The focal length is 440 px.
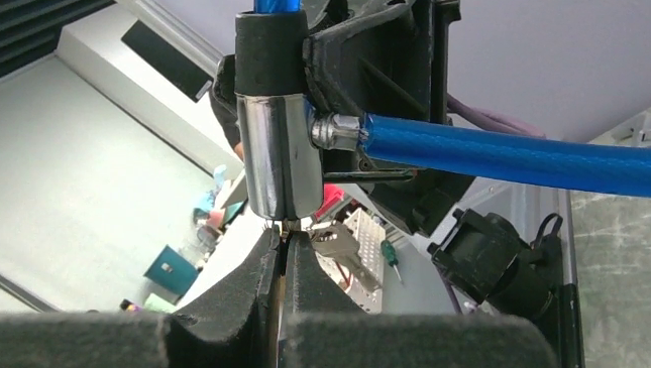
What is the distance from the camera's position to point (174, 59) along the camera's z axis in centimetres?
92.7

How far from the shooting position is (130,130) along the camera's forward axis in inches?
131.80

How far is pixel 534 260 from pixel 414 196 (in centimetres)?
31.6

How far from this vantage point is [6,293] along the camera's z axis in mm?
2470

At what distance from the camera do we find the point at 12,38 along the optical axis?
9.412ft

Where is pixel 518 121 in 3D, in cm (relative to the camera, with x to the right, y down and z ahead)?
(29.6, -9.6, 68.6)

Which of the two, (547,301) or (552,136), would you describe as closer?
(547,301)

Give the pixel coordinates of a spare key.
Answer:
[343, 244]

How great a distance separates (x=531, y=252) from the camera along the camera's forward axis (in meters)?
0.55

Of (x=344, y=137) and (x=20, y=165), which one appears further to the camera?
(x=20, y=165)

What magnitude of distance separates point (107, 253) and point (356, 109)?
3137 mm

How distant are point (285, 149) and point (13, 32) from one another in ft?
11.96

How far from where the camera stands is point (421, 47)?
7.36 inches

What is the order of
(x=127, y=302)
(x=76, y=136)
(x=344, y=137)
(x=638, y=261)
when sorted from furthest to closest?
(x=76, y=136), (x=127, y=302), (x=638, y=261), (x=344, y=137)

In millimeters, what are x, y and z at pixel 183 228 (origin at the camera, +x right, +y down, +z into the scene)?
(-1061, 330, 3212)

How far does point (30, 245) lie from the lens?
264.3cm

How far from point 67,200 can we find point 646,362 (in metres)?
3.21

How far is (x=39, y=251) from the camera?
2.65 m
